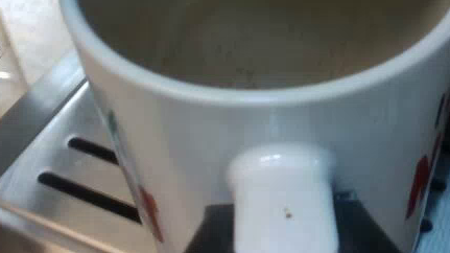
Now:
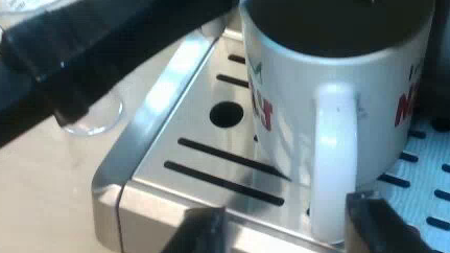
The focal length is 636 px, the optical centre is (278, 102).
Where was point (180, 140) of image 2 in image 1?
[72, 142]
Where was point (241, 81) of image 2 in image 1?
hidden
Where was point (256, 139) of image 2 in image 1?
hidden
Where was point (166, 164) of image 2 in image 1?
[44, 178]
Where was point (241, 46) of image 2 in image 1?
hidden
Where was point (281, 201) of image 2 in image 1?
hidden
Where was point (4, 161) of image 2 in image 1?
out of view
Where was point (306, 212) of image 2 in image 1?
out of view
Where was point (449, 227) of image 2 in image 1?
out of view
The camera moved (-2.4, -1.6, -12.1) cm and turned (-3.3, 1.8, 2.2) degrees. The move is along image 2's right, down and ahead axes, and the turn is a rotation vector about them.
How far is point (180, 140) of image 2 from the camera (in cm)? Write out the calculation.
Same point in image 1: (72, 142)
Lens distortion: small
Without the rotation = (72, 142) rotated by (3.3, -1.8, -2.2) degrees = (51, 114)
Shift in x = 51 − 180 = -129 px
Pixels from centre = 51 − 278 = -227 px
Depth = (focal length × move right − pixels from centre × move ahead) ÷ shift = (636 × (-2.4) − (-227) × (-12.1)) ÷ (-129) = (-1526.4 − 2746.7) ÷ (-129) = -4273.1 ÷ (-129) = 33.1 cm
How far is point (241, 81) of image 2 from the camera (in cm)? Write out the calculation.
Same point in image 1: hidden, so can't triangulate
Depth ≈ 36.0 cm
